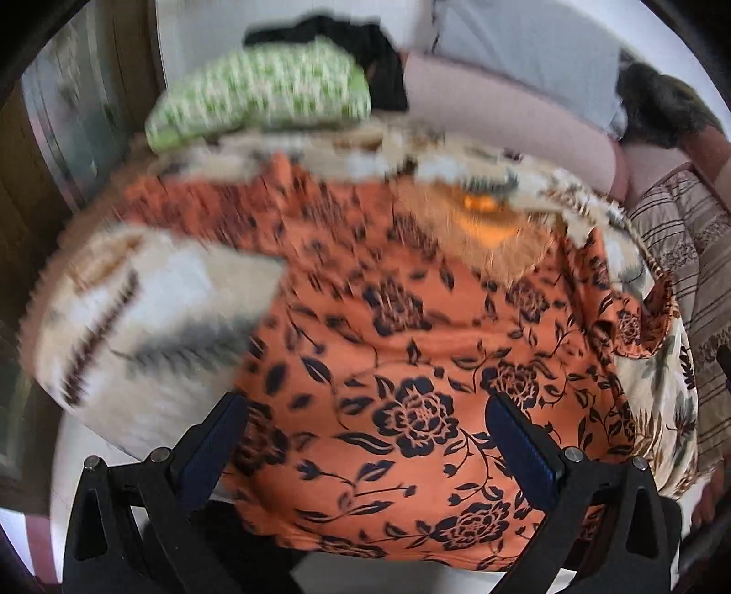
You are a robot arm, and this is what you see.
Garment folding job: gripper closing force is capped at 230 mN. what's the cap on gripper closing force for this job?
The gripper closing force is capped at 230 mN.
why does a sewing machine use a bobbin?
The bobbin holds the lower thread, which interlocks with the upper thread to form a lockstitch.
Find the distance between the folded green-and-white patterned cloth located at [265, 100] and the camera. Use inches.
15.9in.
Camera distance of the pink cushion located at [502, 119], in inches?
19.0in.
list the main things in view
An orange floral garment, a cream patterned cover under it, a green and white pillow-like item, some black fabric, pinkish cushions, grey fabric, a striped patterned cloth and two gripper fingers.
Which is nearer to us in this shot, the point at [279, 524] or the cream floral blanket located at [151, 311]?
The point at [279, 524].
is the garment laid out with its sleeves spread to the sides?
Yes, its sleeves are spread out to the left and right.
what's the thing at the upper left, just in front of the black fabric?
It's a green and white patterned item that looks like a pillow or folded cloth.
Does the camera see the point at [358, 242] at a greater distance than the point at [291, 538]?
Yep.
